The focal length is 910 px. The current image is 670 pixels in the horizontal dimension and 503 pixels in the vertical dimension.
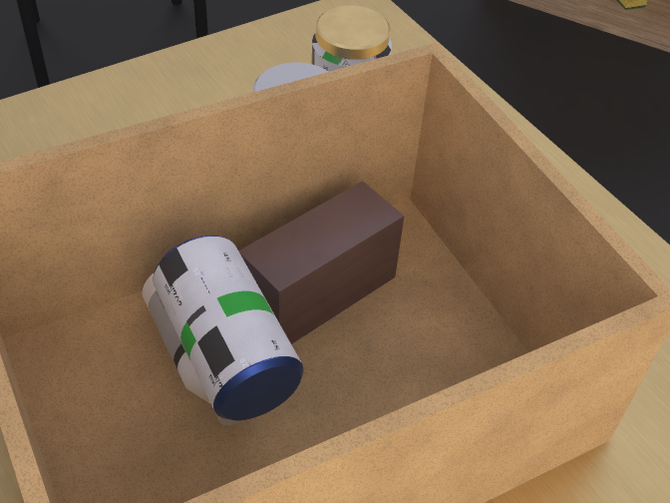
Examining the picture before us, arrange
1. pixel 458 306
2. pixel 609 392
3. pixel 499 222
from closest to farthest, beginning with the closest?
pixel 609 392
pixel 499 222
pixel 458 306

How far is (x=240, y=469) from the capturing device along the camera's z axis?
66.2cm

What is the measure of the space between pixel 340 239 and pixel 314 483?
0.842 feet

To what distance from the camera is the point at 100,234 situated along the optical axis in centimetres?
69.9

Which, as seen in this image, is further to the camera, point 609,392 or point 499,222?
point 499,222

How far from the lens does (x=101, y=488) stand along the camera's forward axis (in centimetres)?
64.7

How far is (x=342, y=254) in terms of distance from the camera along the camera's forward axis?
2.310ft

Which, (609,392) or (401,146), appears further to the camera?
(401,146)

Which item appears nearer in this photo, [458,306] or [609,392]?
[609,392]

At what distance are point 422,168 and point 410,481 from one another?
33.4 centimetres

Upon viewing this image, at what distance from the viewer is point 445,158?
767 mm

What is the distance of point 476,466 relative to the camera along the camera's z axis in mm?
596

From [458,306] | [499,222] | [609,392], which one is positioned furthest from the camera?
[458,306]

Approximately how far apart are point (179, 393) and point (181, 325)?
0.098 m

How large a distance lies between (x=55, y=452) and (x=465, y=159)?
1.270 ft

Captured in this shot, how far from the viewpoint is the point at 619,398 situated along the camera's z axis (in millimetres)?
638

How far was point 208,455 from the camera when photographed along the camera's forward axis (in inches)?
26.31

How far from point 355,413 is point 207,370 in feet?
0.481

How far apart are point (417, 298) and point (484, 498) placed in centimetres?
19.0

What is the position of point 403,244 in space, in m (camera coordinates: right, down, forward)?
(0.062, -0.007, 0.817)

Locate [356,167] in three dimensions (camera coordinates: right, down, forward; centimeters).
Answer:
(1.9, -7.3, 78.6)

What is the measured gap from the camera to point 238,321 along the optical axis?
60.5 cm

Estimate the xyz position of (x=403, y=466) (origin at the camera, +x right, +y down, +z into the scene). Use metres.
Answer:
(0.041, 0.128, 0.538)
